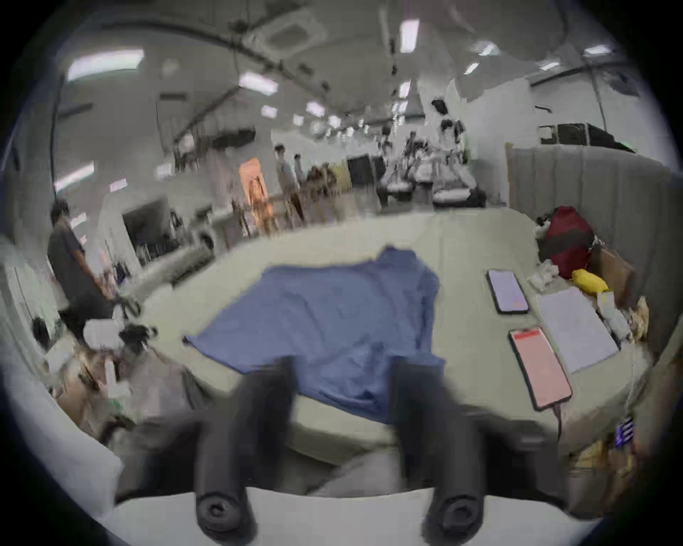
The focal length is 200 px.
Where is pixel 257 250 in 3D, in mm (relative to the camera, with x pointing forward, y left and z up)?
(1282, 571, 157)

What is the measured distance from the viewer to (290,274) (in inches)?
29.23

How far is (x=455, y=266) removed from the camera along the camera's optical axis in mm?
525

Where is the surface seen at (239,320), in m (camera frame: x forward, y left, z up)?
(0.547, 0.308, -0.142)

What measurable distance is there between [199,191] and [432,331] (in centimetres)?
877.9

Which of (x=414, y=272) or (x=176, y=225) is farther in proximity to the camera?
(x=176, y=225)

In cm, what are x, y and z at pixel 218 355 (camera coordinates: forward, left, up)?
(41.9, 31.0, -20.7)

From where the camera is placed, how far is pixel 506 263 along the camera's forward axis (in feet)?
1.503

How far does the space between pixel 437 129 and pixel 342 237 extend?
214.7cm

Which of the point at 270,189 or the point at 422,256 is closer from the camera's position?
the point at 422,256

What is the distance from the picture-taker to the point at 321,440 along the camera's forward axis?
0.235 metres

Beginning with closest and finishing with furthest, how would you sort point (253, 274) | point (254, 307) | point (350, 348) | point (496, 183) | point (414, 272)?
point (350, 348)
point (414, 272)
point (254, 307)
point (253, 274)
point (496, 183)

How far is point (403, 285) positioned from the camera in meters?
0.498

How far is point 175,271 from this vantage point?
5.413 feet

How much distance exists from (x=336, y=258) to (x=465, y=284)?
1.564ft

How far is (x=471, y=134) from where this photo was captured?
2.567m

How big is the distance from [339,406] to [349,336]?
0.514ft

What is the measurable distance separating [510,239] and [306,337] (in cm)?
74.7

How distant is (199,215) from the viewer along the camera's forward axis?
620.5cm

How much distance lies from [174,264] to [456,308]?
236.6 centimetres

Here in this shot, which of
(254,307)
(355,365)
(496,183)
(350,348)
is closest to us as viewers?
(355,365)

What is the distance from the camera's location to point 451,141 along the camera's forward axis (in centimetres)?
177.3

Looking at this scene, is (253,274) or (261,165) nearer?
(253,274)
